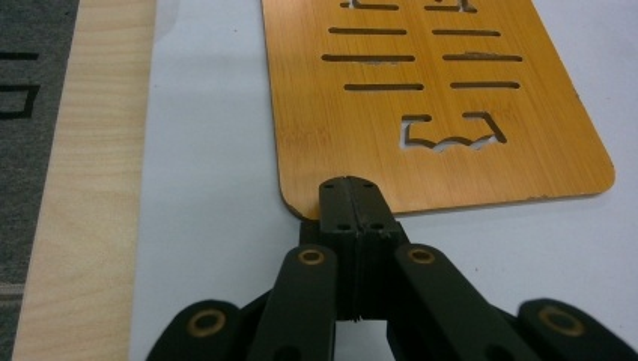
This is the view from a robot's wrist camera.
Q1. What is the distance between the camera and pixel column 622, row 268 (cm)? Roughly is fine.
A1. 12

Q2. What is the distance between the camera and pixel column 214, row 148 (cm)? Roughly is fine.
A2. 12

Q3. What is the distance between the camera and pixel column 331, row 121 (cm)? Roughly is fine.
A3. 12

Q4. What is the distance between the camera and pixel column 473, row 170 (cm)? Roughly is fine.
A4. 13

